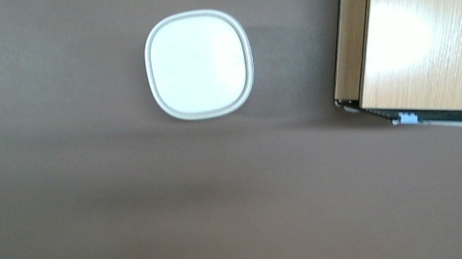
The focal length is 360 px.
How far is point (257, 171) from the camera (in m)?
0.60
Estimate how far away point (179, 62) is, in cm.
43.8
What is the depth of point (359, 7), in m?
0.53
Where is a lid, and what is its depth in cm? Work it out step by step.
Position in the image: (198, 55)
Edge pixels: (189, 12), (210, 117)
Apparent span = sqrt((210 - 189)^2 + (117 - 12)^2) = 107 px
Actual span ≈ 12.9 cm
Depth = focal length * actual span / apparent span = 360 * 12.9 / 107 = 43.4 cm
